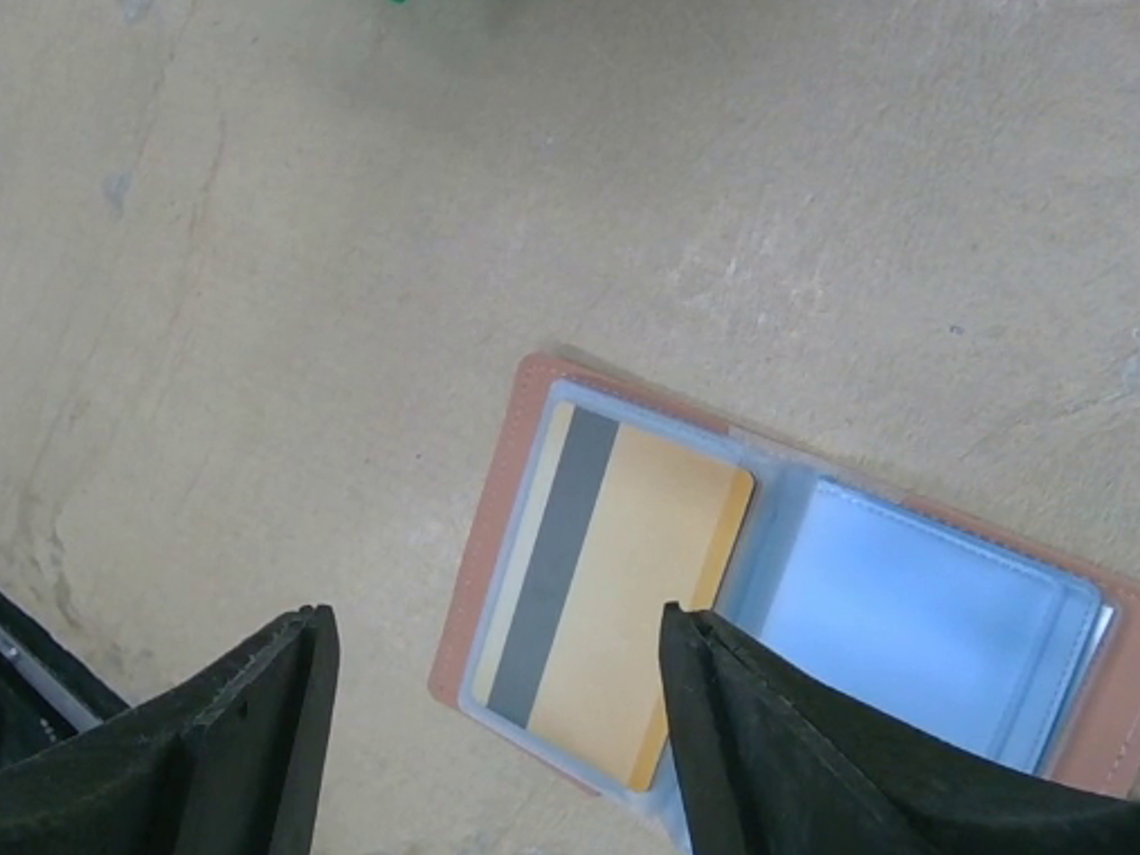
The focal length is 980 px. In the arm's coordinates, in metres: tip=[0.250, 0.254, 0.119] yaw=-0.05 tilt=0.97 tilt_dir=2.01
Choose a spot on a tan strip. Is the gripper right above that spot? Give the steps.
Tan strip: at (664, 502)
Spot straight below the gripper: (731, 527)
Offset right in the picture ~ -0.016 m
Offset up in the picture ~ 0.005 m
Picture right, in the arm's axes = (cos(yaw), sin(yaw)) = (cos(-0.05), sin(-0.05)) = (0.999, -0.050)
Picture up, in the arm's axes = (-sin(yaw), cos(yaw)) = (0.050, 0.999)
Move = offset right * picture right + offset up * picture up = -0.016 * (0.999, -0.050) + 0.005 * (0.050, 0.999) = (-0.016, 0.006) m
New position = tip + move = (0.250, 0.254) + (-0.016, 0.006) = (0.234, 0.260) m
Length of the move = sqrt((-0.016)**2 + 0.006**2) = 0.017 m
Lined up (within 0.02 m)? 0.017 < 0.02, so yes
